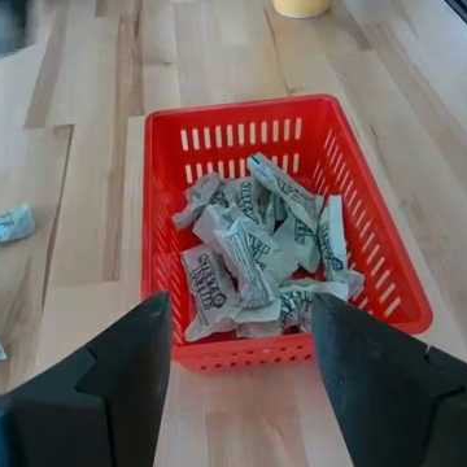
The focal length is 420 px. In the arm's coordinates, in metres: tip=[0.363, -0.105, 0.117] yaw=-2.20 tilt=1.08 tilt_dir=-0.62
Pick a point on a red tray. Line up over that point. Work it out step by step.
Red tray: at (203, 140)
Spot straight below the gripper: (234, 440)
Error right in the image ≈ -0.013 m
Error up in the image ≈ 0.161 m
Image right, in the arm's axes = (cos(yaw), sin(yaw)) = (cos(-2.20), sin(-2.20)) = (-0.589, -0.808)
Image up, in the arm's axes = (-sin(yaw), cos(yaw)) = (0.808, -0.589)
Move = error right * image right + error up * image up = -0.013 * (-0.589, -0.808) + 0.161 * (0.808, -0.589) = (0.138, -0.084) m
New position = tip + move = (0.363, -0.105) + (0.138, -0.084) = (0.501, -0.189) m
Length of the move = sqrt(0.138^2 + (-0.084)^2) = 0.162 m
Lined up to begin with (within 0.02 m)? 0.162 >= 0.02, so no
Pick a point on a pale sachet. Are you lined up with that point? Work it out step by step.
Pale sachet: at (9, 227)
Spot straight below the gripper: (234, 440)
Error right in the image ≈ -0.138 m
Error up in the image ≈ 0.125 m
Image right, in the arm's axes = (cos(yaw), sin(yaw)) = (cos(-2.20), sin(-2.20)) = (-0.589, -0.808)
Image up, in the arm's axes = (-sin(yaw), cos(yaw)) = (0.808, -0.589)
Move = error right * image right + error up * image up = -0.138 * (-0.589, -0.808) + 0.125 * (0.808, -0.589) = (0.182, 0.038) m
New position = tip + move = (0.363, -0.105) + (0.182, 0.038) = (0.545, -0.067) m
Length of the move = sqrt(0.182^2 + 0.038^2) = 0.186 m
Lined up (within 0.02 m)? 0.186 >= 0.02, so no
